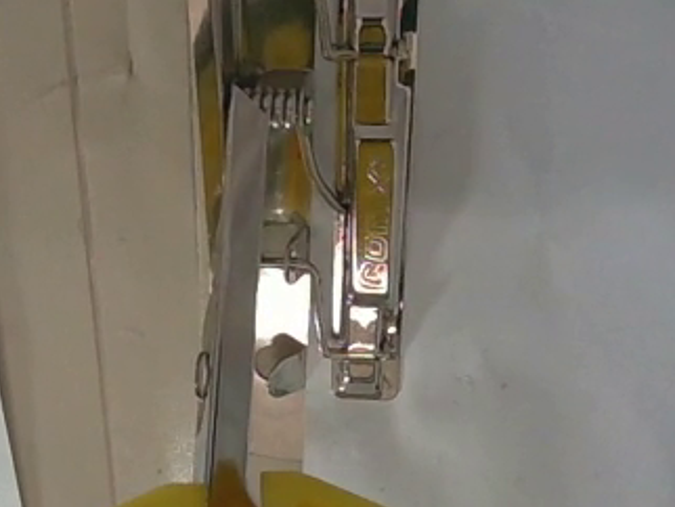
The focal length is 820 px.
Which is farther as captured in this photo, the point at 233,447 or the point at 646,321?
the point at 646,321

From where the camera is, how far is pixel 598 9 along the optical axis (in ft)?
0.376

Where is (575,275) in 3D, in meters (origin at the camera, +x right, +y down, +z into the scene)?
(0.036, 0.003, 0.132)

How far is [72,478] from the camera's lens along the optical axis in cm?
15.5

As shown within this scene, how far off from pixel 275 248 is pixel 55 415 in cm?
5.8

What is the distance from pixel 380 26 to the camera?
0.112 m

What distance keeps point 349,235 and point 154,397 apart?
4.9 cm

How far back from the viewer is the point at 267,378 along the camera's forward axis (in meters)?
0.139

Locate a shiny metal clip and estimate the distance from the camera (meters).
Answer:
(369, 189), 0.122 meters

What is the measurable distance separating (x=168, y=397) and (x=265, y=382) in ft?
0.061

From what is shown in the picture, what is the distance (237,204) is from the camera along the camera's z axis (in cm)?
10.9

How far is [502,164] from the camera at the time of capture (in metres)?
0.125

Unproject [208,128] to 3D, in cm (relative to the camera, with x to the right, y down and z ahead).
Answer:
(-1.9, -1.9, 12.1)

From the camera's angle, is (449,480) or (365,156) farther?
(449,480)

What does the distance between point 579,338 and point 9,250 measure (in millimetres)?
95

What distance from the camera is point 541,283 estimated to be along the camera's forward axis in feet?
0.437

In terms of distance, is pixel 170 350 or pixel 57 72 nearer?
pixel 57 72

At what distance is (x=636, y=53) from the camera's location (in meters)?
0.117

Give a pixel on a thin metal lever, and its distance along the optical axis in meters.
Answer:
(233, 315), 0.101 meters
